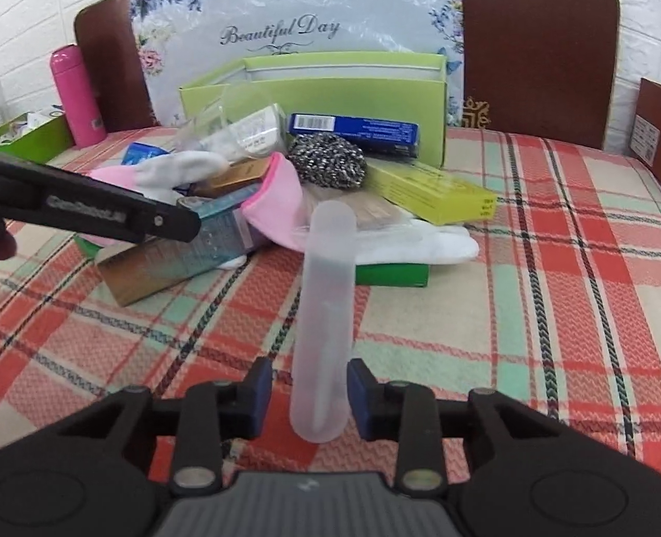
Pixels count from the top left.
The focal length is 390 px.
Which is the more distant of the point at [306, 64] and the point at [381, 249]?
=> the point at [306, 64]
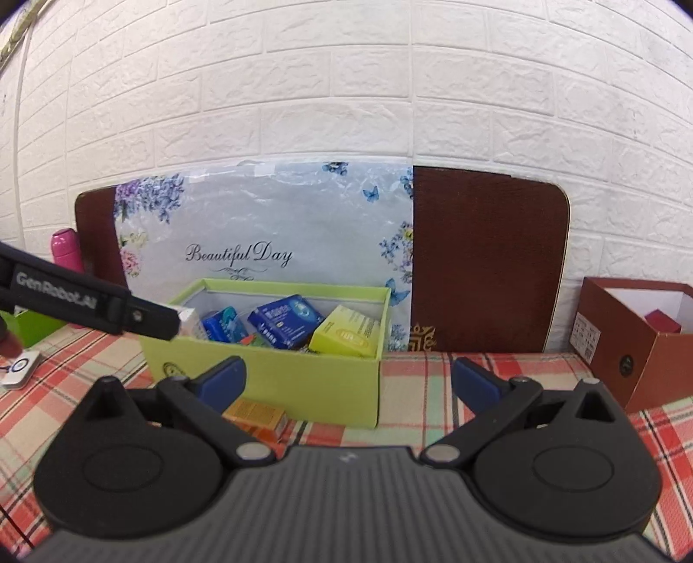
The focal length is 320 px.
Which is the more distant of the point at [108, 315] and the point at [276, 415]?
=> the point at [276, 415]
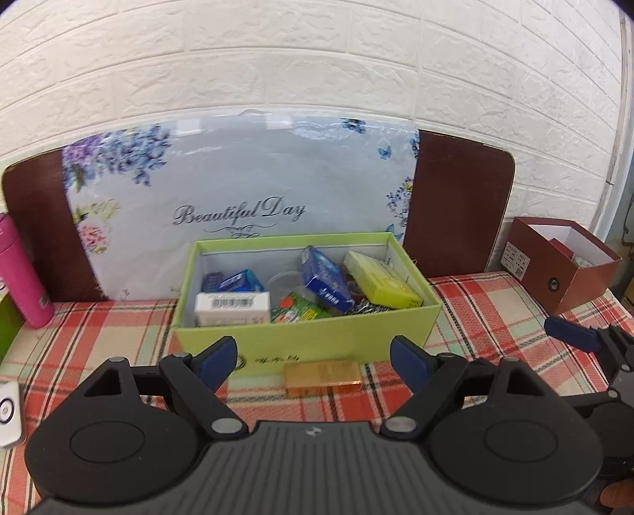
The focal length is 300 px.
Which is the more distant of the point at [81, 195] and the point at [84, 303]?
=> the point at [84, 303]
